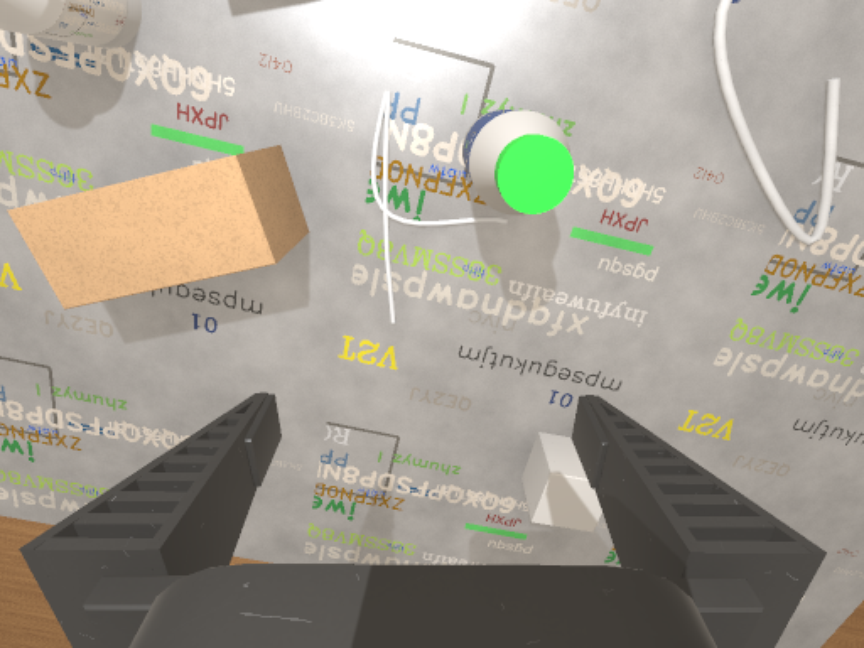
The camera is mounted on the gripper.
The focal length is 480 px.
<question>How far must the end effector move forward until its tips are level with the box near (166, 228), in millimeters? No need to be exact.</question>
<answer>143mm</answer>
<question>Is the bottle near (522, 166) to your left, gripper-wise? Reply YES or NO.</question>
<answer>NO</answer>
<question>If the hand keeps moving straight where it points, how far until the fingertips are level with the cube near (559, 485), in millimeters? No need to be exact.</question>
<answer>157mm</answer>
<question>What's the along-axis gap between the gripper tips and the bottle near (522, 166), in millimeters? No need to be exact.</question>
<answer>87mm</answer>
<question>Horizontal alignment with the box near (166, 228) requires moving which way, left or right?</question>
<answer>left</answer>
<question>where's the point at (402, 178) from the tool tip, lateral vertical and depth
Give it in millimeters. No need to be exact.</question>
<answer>left: 17mm, up: 29mm, forward: 217mm</answer>
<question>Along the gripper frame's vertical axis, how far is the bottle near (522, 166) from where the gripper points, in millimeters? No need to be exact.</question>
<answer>up: 55mm</answer>
